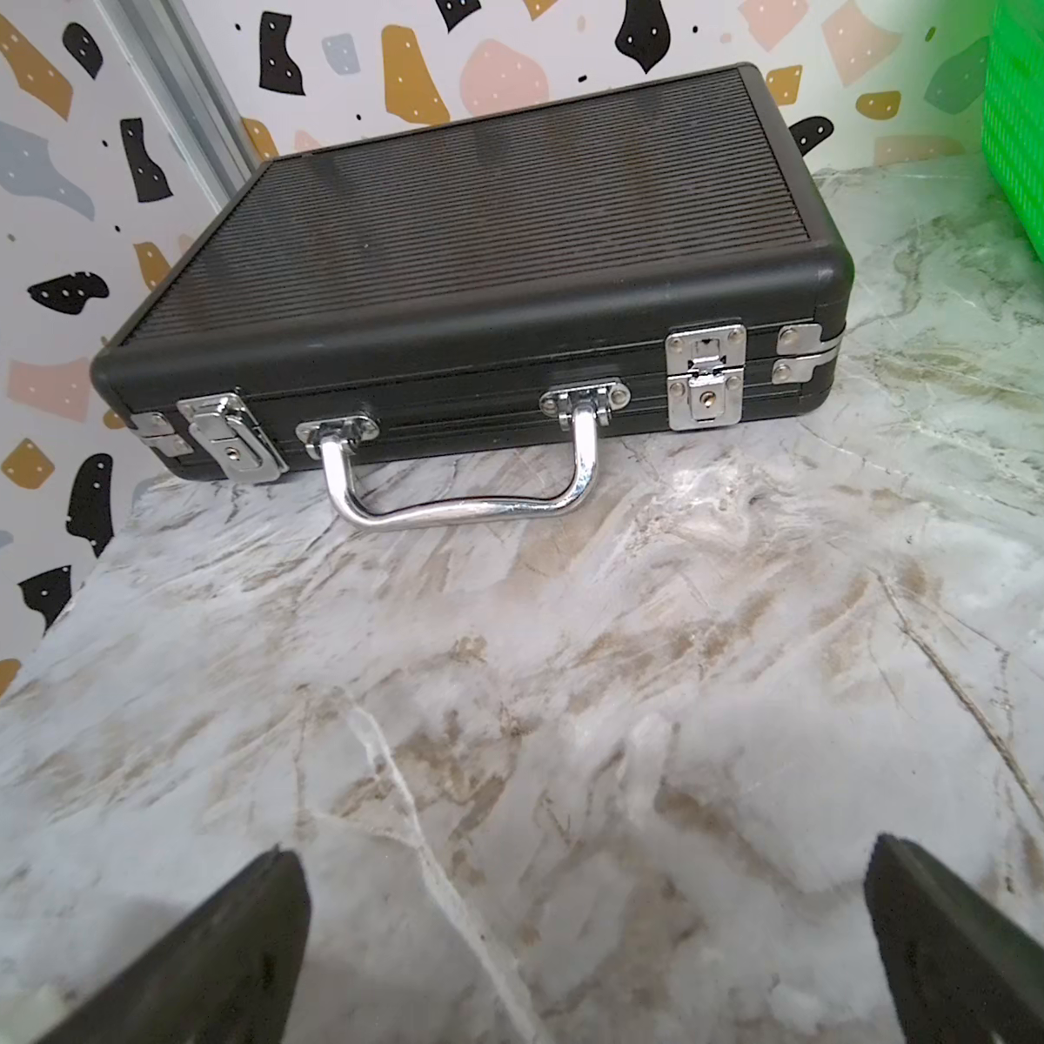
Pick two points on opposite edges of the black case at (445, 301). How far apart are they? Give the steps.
Real size: about 28.6 cm
Opposite edges: (91, 369), (833, 227)
Size in pixels = sqrt((833 - 91)^2 + (369 - 227)^2) = 755 px
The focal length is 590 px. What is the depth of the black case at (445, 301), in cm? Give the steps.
Depth = focal length * real size / size in pixels = 590 * 28.6 / 755 = 22.3 cm
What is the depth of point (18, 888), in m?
0.178
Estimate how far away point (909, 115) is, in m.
0.368
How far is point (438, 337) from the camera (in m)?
0.213
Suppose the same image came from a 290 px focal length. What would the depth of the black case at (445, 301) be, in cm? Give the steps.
Depth = focal length * real size / size in pixels = 290 * 28.6 / 755 = 11.0 cm
